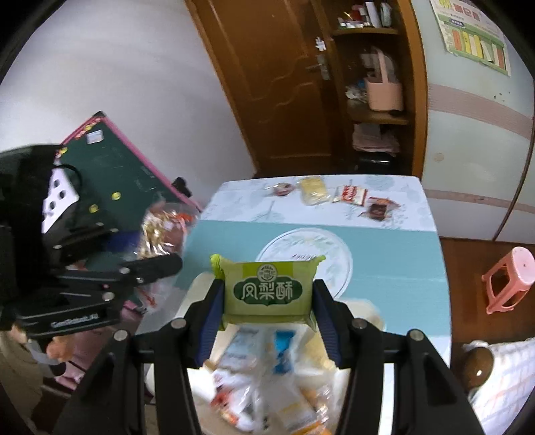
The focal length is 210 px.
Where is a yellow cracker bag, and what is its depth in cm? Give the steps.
Position in the image: (312, 189)
Opposite edges: (301, 195), (325, 187)
Size in the image = sqrt((325 - 301)^2 + (195 - 187)^2) = 25 px
Real size: about 6.6 cm
Depth = focal length * real size / size in the image = 210 * 6.6 / 25 = 55.4 cm
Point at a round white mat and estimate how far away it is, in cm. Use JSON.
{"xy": [304, 253], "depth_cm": 41.9}
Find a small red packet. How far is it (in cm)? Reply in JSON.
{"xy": [282, 188], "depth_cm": 55.4}
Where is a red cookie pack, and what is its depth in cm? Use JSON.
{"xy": [349, 194], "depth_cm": 47.1}
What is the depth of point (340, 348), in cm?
6.5
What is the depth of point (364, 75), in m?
0.91
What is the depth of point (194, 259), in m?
0.51
